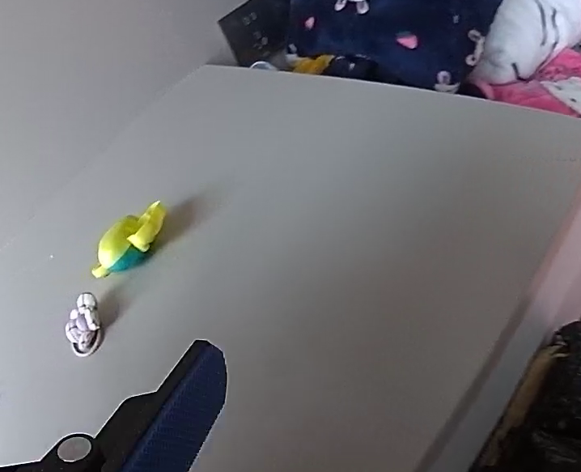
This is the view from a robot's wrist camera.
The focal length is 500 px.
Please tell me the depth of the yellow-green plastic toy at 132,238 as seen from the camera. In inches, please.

13.5 inches from the camera.

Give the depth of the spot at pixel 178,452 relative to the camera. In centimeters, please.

Approximately 9.3 centimeters.

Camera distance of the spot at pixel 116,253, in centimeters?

It's 34.3 centimeters away.

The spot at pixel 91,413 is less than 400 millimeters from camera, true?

yes

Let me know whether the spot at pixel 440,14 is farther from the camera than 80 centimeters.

no

